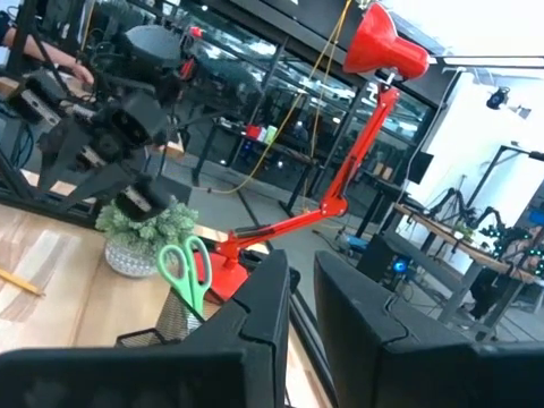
I'd like the distance from the camera to the spot at pixel (336, 247). Use a full sentence.

The spot at pixel (336, 247) has a depth from the camera of 4.32 meters.

what's the gap in depth from the spot at pixel (421, 325) to the spot at pixel (307, 341)
Use a full sentence.

Compared with the spot at pixel (421, 325), the spot at pixel (307, 341) is farther from the lens by 0.57 meters.

Which is further into the scene, the spot at pixel (406, 217) or the spot at pixel (290, 85)? Use a full sentence.

In terms of distance to the camera, between the spot at pixel (406, 217) and the spot at pixel (290, 85) the larger belongs to the spot at pixel (290, 85).

Depth of the spot at pixel (426, 176) from the viewer? Use a full sentence.

The spot at pixel (426, 176) appears at a camera distance of 4.77 meters.

How far away from the viewer does the spot at pixel (503, 19) sit? Use a full sentence.

The camera depth at the spot at pixel (503, 19) is 3.42 meters.

How distant is the spot at pixel (307, 341) from the spot at pixel (336, 247)? Use a full sentence.

From the spot at pixel (336, 247) to the spot at pixel (307, 341) it is 3.76 meters.

What's the length of the vector from the spot at pixel (421, 325) to the spot at pixel (290, 85)? Use a full sentence.

The Euclidean distance from the spot at pixel (421, 325) to the spot at pixel (290, 85) measures 4.91 meters.

